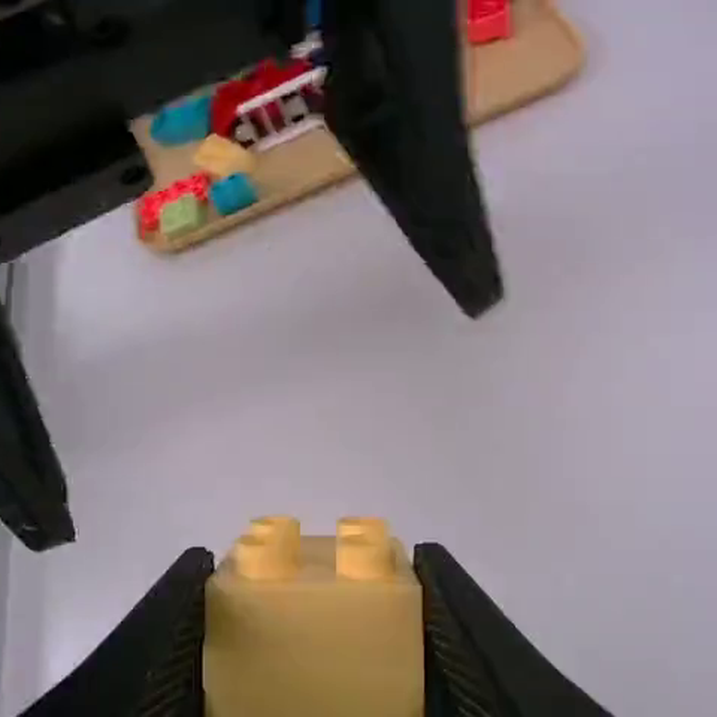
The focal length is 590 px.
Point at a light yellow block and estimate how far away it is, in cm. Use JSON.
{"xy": [314, 619], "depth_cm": 8.1}
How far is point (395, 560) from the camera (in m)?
0.09
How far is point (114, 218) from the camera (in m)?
0.54
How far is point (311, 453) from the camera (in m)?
0.37
